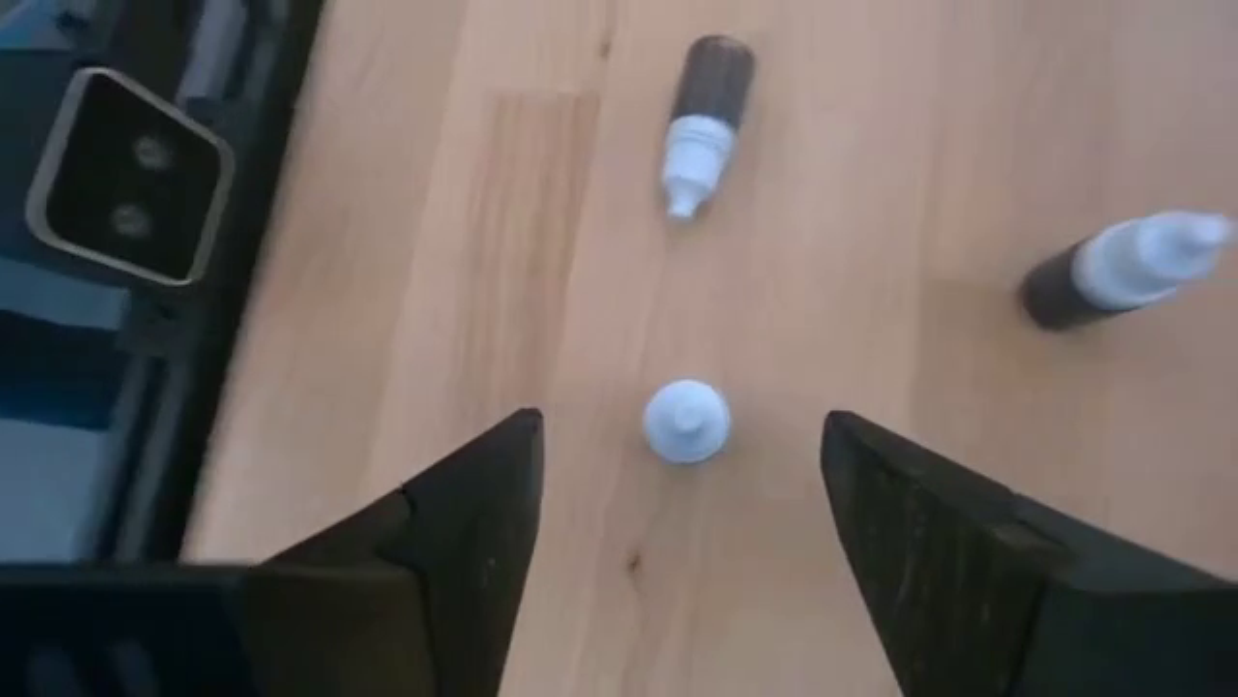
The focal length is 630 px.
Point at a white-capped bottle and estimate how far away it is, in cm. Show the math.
Pixel: (1128, 268)
Edge pixels: (1114, 225), (1141, 306)
Size in pixels = sqrt((1141 - 1114)^2 + (306 - 225)^2) = 85 px
Real size: about 1.8 cm
Distance from the camera = focal length * real size / size in pixels = 630 * 1.8 / 85 = 13.3 cm
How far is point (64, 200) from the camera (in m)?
0.139
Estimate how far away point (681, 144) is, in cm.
16.4
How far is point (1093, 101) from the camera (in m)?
0.170
